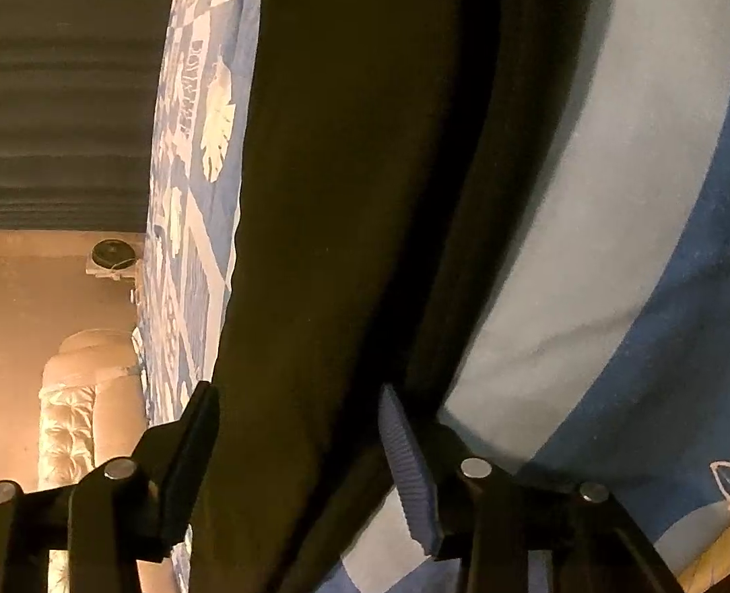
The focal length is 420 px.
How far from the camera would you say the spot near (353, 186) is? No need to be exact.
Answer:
5 inches or so.
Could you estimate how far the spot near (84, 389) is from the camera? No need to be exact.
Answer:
Its depth is about 63 inches.
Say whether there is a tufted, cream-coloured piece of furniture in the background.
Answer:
Yes, there is.
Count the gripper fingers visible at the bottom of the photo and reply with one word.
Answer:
Two
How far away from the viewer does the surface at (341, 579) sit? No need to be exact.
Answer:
Somewhere near 6 inches.
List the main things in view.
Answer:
Dark fabric, patterned bedding, gripper fingers, tufted chair or sofa, dark curtain, round black object
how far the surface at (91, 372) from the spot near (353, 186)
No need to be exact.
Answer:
Around 81 inches.
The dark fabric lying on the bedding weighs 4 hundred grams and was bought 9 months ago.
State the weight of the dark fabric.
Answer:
4 hundred grams
